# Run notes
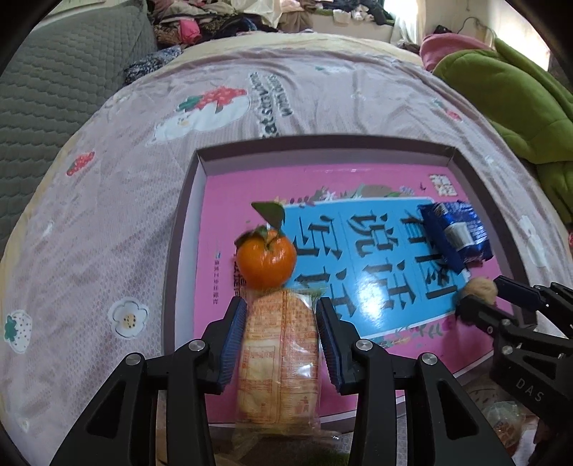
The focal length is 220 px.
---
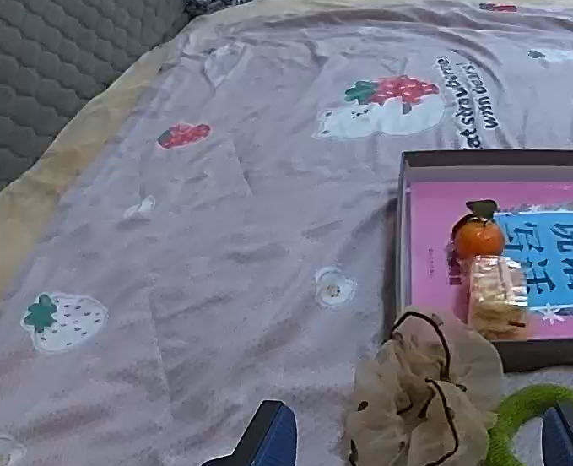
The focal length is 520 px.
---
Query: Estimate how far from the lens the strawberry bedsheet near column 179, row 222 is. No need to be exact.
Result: 49cm.
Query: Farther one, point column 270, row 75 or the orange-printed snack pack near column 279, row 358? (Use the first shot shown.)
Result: Point column 270, row 75.
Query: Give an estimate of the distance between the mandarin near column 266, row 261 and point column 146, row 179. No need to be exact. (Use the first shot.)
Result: 18cm.
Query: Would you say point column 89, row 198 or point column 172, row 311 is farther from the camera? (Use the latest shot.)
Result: Point column 89, row 198.
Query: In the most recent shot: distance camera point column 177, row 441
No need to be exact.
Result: 31cm.
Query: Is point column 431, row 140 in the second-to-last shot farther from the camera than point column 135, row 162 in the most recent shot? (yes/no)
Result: No.
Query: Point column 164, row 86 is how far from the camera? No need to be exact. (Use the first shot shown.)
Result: 36cm.
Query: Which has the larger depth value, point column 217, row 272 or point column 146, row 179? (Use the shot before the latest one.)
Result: Point column 146, row 179.
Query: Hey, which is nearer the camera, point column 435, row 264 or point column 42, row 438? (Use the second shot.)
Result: Point column 42, row 438.
